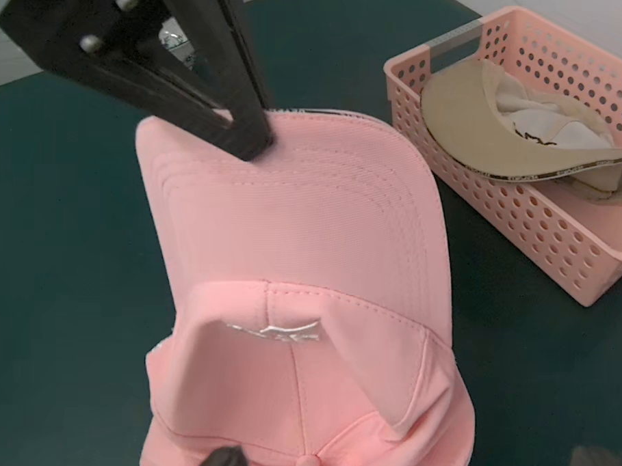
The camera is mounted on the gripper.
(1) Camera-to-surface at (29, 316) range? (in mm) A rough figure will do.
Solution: That's 441 mm.
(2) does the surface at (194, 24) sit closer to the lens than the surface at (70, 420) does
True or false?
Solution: True
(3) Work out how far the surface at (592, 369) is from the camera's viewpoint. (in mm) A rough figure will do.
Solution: Its depth is about 338 mm.
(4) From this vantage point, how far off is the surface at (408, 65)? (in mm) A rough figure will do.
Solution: Maybe 479 mm.
